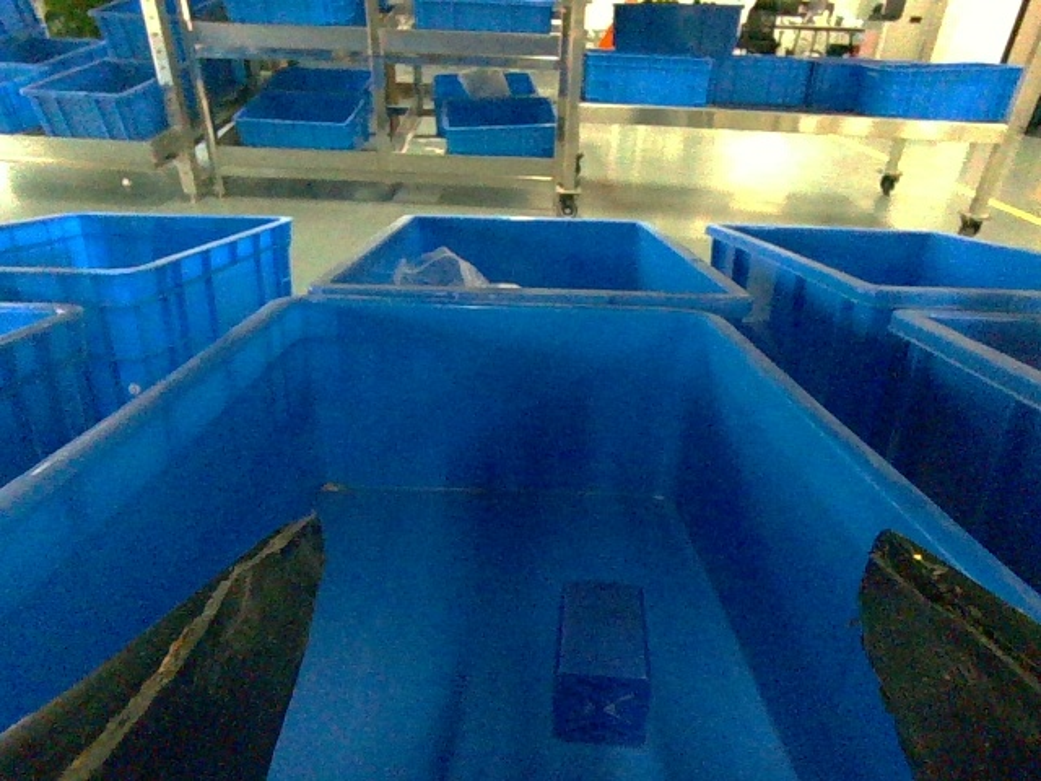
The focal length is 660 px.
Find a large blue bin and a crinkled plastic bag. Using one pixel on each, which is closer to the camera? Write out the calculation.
Large blue bin: at (630, 277), depth ~ 95.4 cm
Crinkled plastic bag: at (439, 269), depth ~ 73.9 cm
Compare the depths: 73.9 < 95.4
Closer: crinkled plastic bag
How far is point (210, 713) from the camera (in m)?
0.072
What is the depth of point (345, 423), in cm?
51.2
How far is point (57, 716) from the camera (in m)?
0.061
